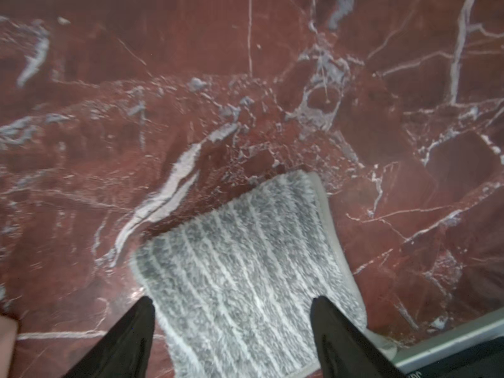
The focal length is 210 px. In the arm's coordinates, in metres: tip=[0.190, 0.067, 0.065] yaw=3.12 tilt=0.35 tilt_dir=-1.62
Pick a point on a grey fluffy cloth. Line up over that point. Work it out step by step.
Grey fluffy cloth: at (231, 274)
Going straight down, the gripper lands at: (232, 260)
Gap right in the image ≈ 0.000 m
Gap up in the image ≈ -0.010 m
Image right, in the arm's axes = (cos(yaw), sin(yaw)) = (cos(3.12), sin(3.12)) = (-1.000, 0.022)
Image up, in the arm's axes = (-sin(yaw), cos(yaw)) = (-0.022, -1.000)
Move = gap right · image right + gap up · image up = 0.000 · (-1.000, 0.022) + (-0.010) · (-0.022, -1.000) = (0.000, 0.010) m
Target = tip + move = (0.190, 0.067) + (0.000, 0.010) = (0.190, 0.077) m
Length of the move = √(0.000² + 0.010²) = 0.010 m
Lined up before moving (within 0.02 m)? 0.010 < 0.02, so yes
